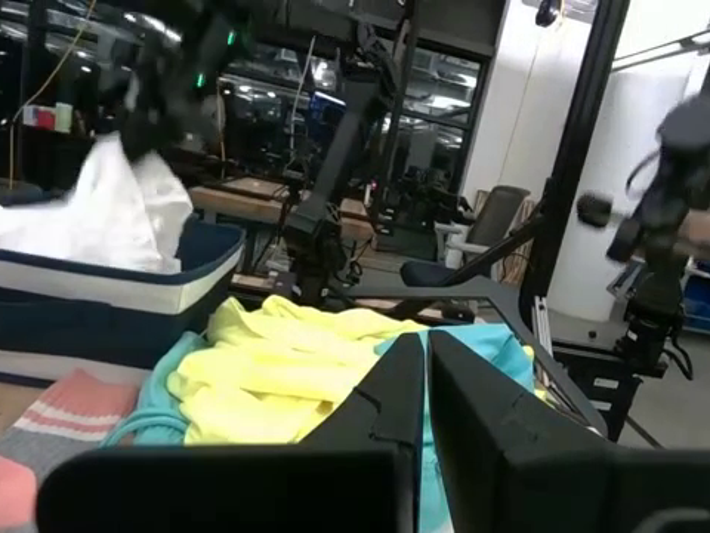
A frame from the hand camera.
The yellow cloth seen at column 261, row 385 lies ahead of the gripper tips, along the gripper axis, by 8.6in.
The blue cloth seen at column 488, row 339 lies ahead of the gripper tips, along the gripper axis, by 12.4in.
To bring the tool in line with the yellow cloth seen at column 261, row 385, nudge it left.
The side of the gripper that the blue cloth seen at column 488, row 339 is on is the right.
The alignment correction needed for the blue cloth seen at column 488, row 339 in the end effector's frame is 3.5in to the right and 6.4in down.
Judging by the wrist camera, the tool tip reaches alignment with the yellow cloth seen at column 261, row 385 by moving down.
